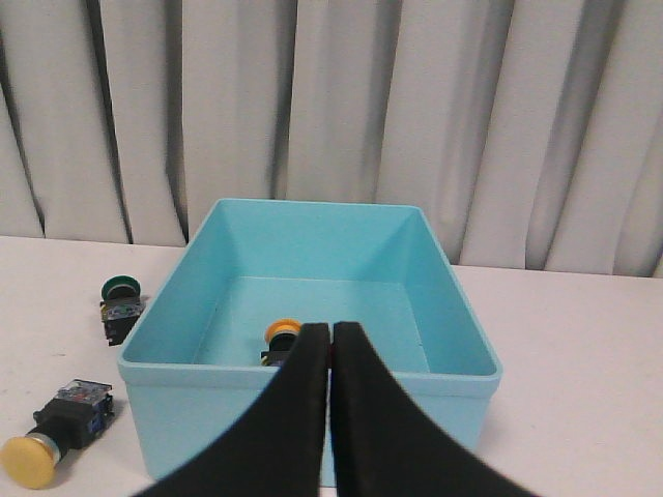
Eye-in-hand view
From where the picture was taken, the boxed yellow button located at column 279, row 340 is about 45 cm away.
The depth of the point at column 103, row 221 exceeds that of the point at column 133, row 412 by 36 cm.
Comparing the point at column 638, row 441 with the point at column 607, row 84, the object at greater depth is the point at column 607, row 84.
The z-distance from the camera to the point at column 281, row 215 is 59 cm.
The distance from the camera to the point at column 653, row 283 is 68 cm.
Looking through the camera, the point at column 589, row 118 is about 60 cm away.
